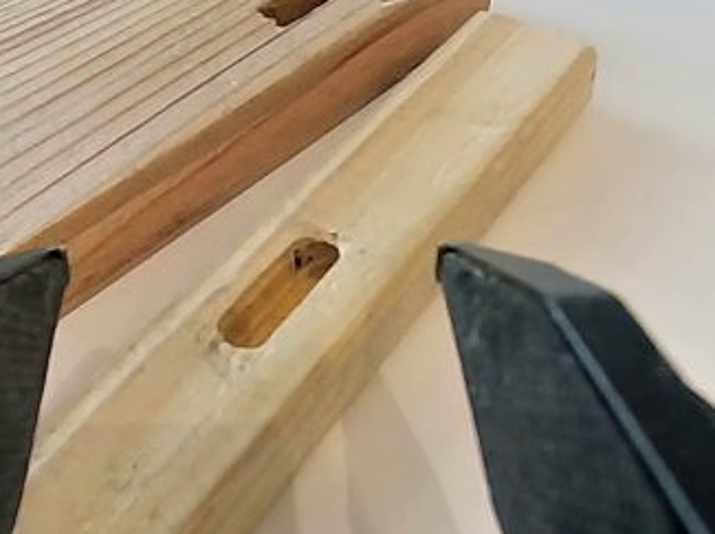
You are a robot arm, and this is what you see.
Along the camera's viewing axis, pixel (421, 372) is fourteen centimetres out.
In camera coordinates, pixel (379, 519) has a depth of twelve centimetres.
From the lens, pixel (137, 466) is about ten centimetres away.
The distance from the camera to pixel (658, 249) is fifteen centimetres.
